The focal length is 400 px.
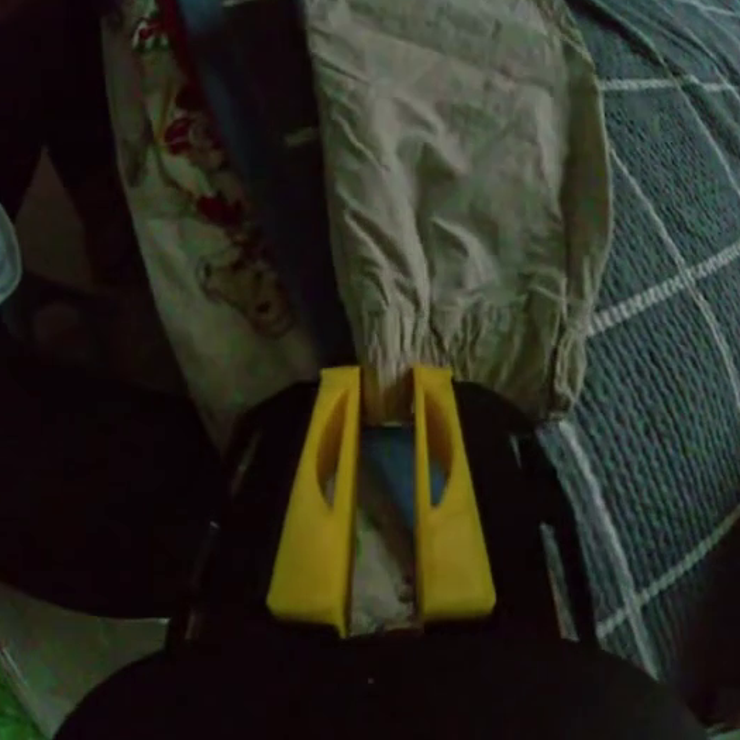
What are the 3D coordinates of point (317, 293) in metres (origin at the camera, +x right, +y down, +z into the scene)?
(-0.029, -0.042, 0.214)

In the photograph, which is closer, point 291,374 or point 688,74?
point 291,374

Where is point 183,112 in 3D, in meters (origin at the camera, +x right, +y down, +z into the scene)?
(-0.136, -0.183, 0.234)

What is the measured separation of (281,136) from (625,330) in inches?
10.06

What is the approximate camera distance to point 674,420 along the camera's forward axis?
21.7 centimetres

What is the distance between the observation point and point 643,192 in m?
0.249

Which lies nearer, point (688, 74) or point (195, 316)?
point (195, 316)

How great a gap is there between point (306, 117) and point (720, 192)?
0.372m

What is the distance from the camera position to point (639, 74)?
27.1 cm

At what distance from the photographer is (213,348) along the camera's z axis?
0.222 meters

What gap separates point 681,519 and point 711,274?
0.641ft

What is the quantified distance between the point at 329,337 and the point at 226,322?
0.206 feet

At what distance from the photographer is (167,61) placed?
0.237 meters

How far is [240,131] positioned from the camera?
222 millimetres

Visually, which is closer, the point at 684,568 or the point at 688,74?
the point at 684,568

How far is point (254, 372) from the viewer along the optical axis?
21.9 centimetres

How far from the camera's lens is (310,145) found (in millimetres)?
223

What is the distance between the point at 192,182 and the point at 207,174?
1.2 cm

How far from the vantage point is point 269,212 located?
217mm

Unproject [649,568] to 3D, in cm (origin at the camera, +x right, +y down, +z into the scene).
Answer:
(18.3, 13.3, 20.2)

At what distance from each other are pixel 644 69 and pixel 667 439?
370 mm
